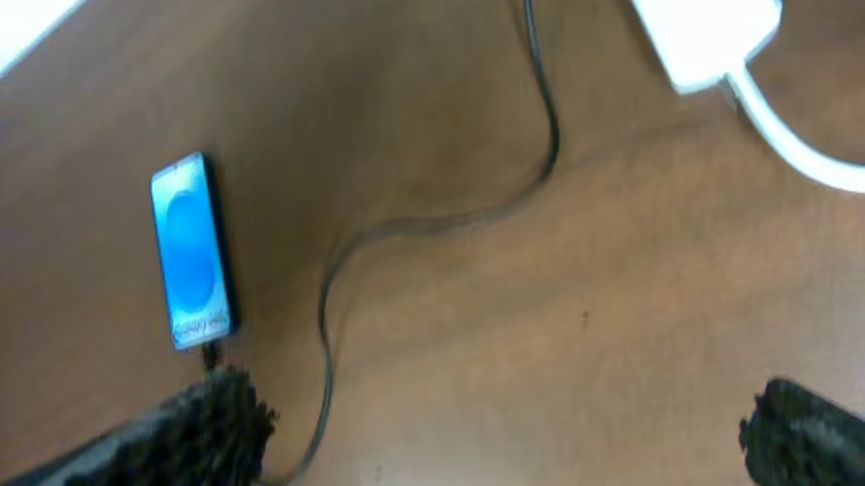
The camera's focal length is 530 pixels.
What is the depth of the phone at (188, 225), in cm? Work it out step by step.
True size: about 16.2 cm
Opposite edges: (179, 160), (206, 341)
Size in the image = sqrt((206 - 179)^2 + (341 - 160)^2) = 183 px
Depth = focal length * true size / size in the image = 530 * 16.2 / 183 = 46.9 cm
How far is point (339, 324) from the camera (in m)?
0.398
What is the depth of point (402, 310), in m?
0.378
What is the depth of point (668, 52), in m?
0.301
